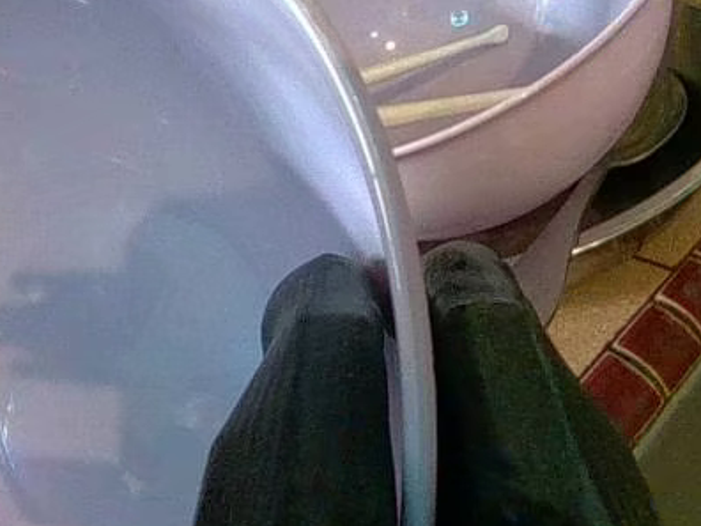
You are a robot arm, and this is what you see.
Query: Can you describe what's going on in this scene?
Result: Two dark gripper fingers are at the rim of a large, shiny, pale bluish-grey dish. Behind it is a pinkish bowl with two light-coloured sticks showing inside. Tan and dark red tiles are visible at the right.
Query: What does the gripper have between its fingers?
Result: It has the rim of a large, pale bluish-grey dish between its fingers.
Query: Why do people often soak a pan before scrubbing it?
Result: Soaking softens stuck-on food so it comes off more easily.
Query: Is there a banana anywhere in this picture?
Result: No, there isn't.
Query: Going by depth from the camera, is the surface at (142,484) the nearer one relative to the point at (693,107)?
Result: Yes
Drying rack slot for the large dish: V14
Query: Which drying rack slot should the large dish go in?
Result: Slot V14
